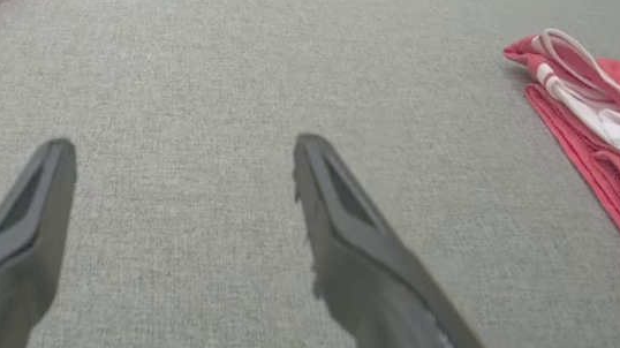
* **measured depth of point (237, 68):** 31.0 cm
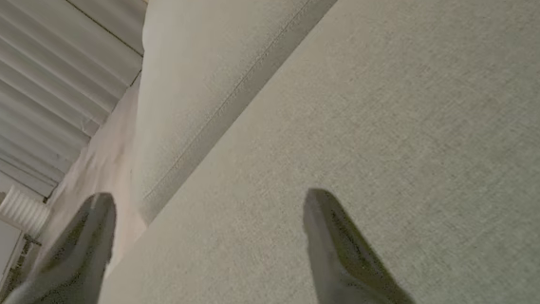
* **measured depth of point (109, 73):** 383.9 cm
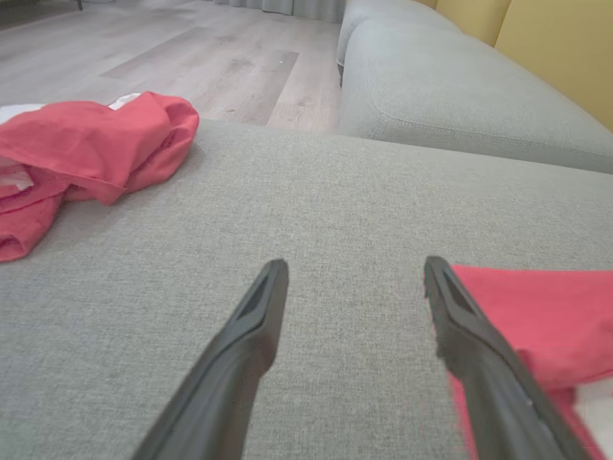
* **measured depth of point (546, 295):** 20.8 cm
